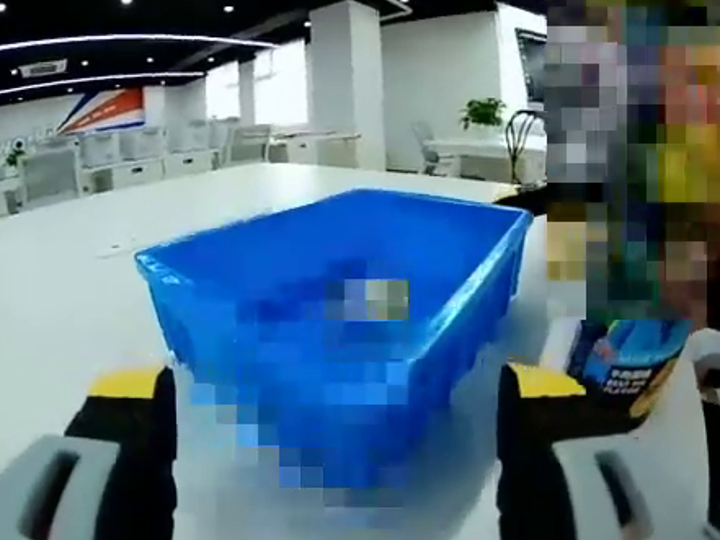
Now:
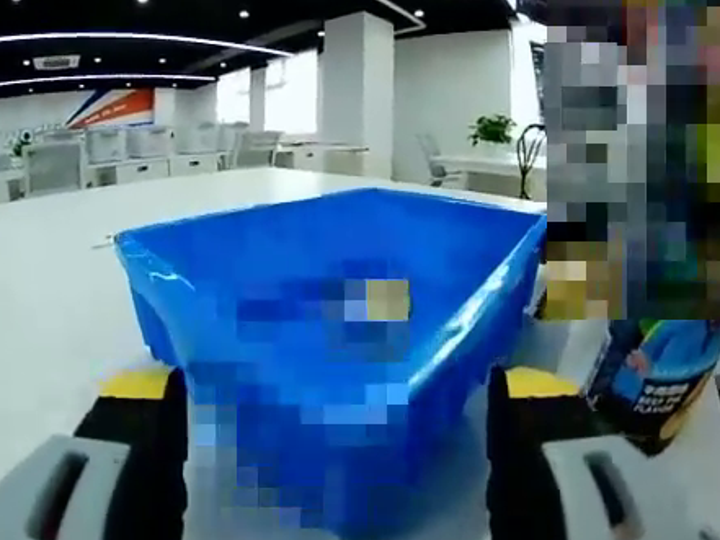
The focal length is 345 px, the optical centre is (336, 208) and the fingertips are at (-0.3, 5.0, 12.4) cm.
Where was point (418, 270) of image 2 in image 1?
[413, 266]
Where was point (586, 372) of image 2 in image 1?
[564, 358]
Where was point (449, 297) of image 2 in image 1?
[440, 290]
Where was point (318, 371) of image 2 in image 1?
[323, 363]
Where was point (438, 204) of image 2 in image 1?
[428, 204]
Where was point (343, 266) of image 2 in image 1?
[342, 266]
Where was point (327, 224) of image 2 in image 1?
[326, 227]
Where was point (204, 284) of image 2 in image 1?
[218, 292]
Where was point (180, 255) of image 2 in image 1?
[194, 267]
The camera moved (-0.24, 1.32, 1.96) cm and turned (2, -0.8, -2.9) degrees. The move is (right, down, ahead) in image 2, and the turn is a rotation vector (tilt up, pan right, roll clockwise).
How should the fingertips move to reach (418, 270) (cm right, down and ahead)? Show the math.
In image 1: (413, 266)
Lens distortion: too large to triangulate
Depth ≈ 28.4 cm
Right of the camera ≈ 7.0 cm
Down from the camera ≈ 5.2 cm
Offset = (right, down, depth) − fingertips = (7.0, 5.2, 28.4) − (-0.3, 5.0, 12.4) = (7.3, 0.2, 16.0) cm
Between the fingers? no
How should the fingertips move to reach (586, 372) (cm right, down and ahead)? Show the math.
In image 1: (564, 358)
Lens distortion: too large to triangulate
Depth ≈ 14.5 cm
Right of the camera ≈ 14.8 cm
Down from the camera ≈ 9.7 cm
Offset = (right, down, depth) − fingertips = (14.8, 9.7, 14.5) − (-0.3, 5.0, 12.4) = (15.1, 4.7, 2.1) cm
Between the fingers? no
